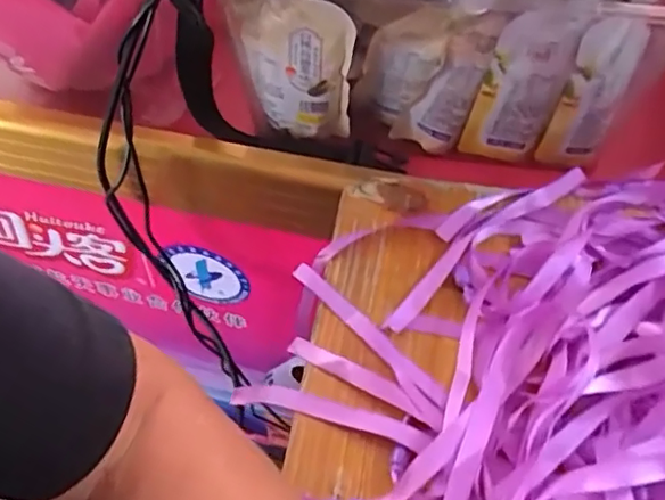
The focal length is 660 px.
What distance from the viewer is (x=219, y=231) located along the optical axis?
1.773ft

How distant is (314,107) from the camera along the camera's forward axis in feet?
1.480

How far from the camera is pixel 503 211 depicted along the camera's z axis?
370 mm

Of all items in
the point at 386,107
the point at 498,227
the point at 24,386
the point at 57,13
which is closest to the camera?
the point at 24,386

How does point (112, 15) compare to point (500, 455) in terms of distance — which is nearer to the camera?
point (500, 455)

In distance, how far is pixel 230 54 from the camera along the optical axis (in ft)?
1.444

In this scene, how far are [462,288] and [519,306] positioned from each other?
0.105 feet

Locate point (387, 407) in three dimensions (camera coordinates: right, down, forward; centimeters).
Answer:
(2.6, 7.4, 31.5)

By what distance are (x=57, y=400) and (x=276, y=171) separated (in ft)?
0.811

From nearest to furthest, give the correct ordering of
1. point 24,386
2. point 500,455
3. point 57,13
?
point 24,386 < point 500,455 < point 57,13

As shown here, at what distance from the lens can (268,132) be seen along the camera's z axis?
494 mm

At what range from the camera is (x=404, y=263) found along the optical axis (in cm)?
37.2

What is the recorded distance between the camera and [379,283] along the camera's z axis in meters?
0.364

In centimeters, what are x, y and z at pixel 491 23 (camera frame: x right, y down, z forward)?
(9.3, -13.4, 38.8)

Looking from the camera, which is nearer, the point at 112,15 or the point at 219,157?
the point at 112,15

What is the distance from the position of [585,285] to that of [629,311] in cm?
2.5

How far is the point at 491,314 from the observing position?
34.0cm

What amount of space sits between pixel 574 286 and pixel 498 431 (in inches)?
3.42

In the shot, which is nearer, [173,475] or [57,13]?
[173,475]

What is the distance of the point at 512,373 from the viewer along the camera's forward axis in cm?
31.9

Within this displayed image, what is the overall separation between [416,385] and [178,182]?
0.246m

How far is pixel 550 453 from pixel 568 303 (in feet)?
0.254

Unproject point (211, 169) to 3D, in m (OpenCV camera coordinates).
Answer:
(-0.086, -0.057, 0.462)
